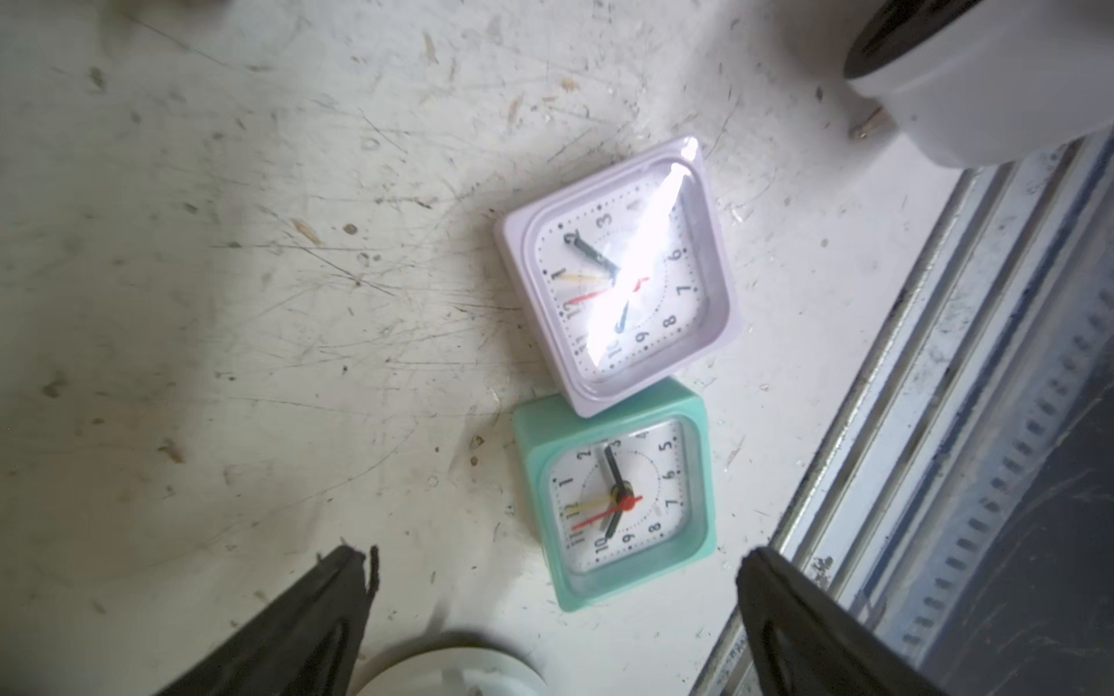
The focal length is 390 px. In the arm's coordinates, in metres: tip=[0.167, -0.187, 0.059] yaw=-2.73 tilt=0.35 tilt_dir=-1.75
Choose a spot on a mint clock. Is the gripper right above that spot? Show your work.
Mint clock: pixel (617, 472)
Going straight down, the gripper lands at: (539, 508)
Gap right in the image ~ 0.028 m
Gap up in the image ~ 0.004 m
Image right, in the arm's axes = (cos(yaw), sin(yaw)) = (cos(-2.73), sin(-2.73)) = (-0.916, -0.400)
Image up, in the arm's axes = (-sin(yaw), cos(yaw)) = (0.400, -0.916)
Move = gap right * image right + gap up * image up = 0.028 * (-0.916, -0.400) + 0.004 * (0.400, -0.916) = (-0.024, -0.015) m
Target = tip + move = (0.167, -0.187) + (-0.024, -0.015) = (0.143, -0.202) m
Distance to move = sqrt((-0.024)**2 + (-0.015)**2) = 0.028 m
Lined up (within 0.02 m)? 0.028 >= 0.02, so no
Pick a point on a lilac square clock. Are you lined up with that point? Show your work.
Lilac square clock: pixel (612, 252)
Going straight down, the gripper lands at: (539, 508)
Gap right in the image ~ 0.025 m
Gap up in the image ~ 0.071 m
Image right, in the arm's axes = (cos(yaw), sin(yaw)) = (cos(-2.73), sin(-2.73)) = (-0.916, -0.400)
Image up, in the arm's axes = (-sin(yaw), cos(yaw)) = (0.400, -0.916)
Move = gap right * image right + gap up * image up = 0.025 * (-0.916, -0.400) + 0.071 * (0.400, -0.916) = (0.005, -0.075) m
Target = tip + move = (0.167, -0.187) + (0.005, -0.075) = (0.172, -0.262) m
Distance to move = sqrt(0.005**2 + (-0.075)**2) = 0.075 m
Lined up (within 0.02 m)? 0.075 >= 0.02, so no
